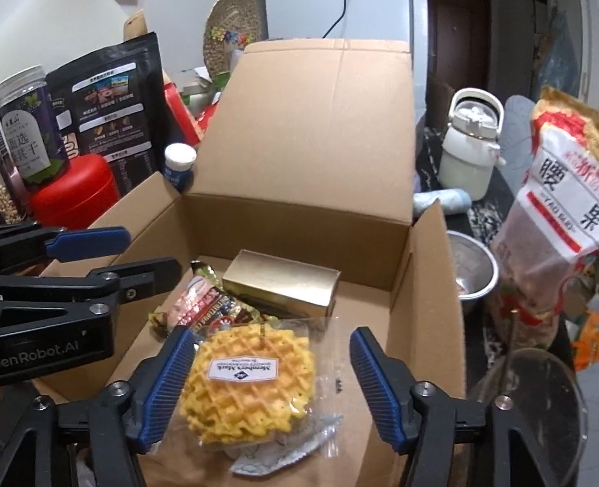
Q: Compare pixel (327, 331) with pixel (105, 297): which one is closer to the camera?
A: pixel (105, 297)
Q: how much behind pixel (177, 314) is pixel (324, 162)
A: about 4.4 cm
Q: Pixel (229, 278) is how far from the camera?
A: about 25.4 cm
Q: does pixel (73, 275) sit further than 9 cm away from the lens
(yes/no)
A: yes
